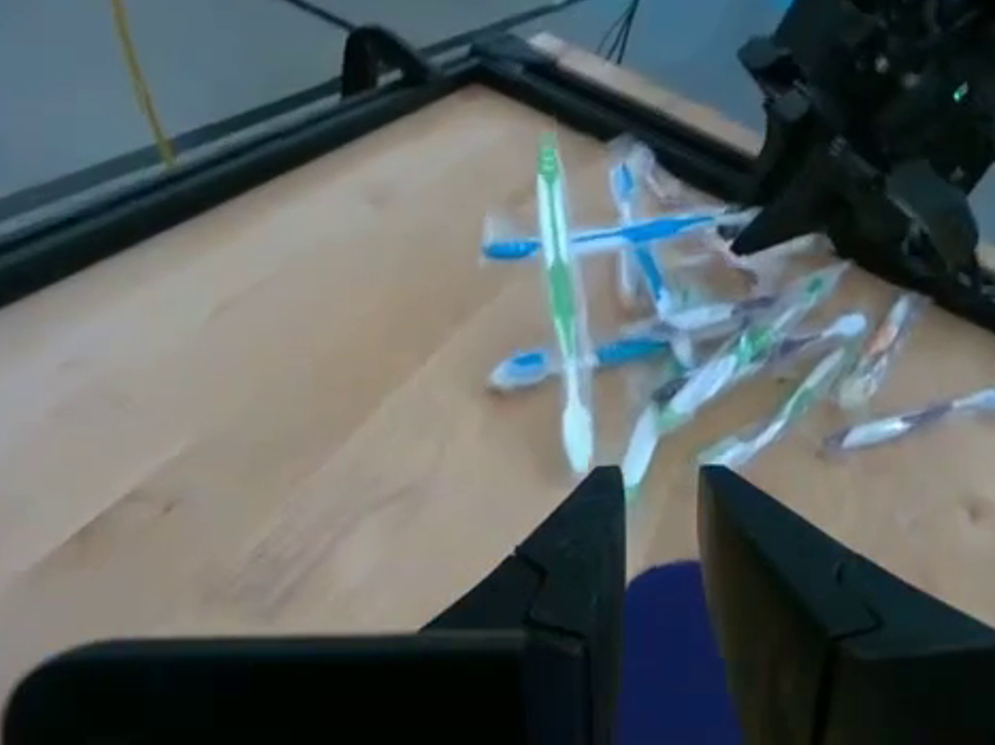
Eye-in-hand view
you're the gripper. is the green toothbrush at 576,392 less than 400 millimetres from your fingertips? (yes/no) Yes
